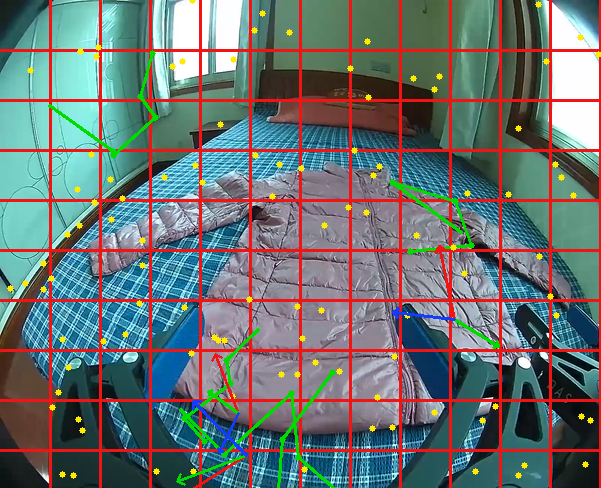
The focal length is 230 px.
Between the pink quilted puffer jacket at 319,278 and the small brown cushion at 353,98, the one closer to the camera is the pink quilted puffer jacket.
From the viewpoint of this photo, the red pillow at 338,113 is 1.35 m away.
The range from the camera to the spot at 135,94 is 1.54 m.
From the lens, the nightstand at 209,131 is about 1.63 m away.
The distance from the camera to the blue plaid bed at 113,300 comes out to 0.29 m.
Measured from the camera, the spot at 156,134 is 1.96 m away.
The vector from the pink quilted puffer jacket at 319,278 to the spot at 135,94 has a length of 2.65 m.
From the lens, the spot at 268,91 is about 1.64 m away.
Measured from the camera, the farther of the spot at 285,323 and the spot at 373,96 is the spot at 373,96.
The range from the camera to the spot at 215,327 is 0.26 m.
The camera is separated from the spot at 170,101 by 1.74 m.
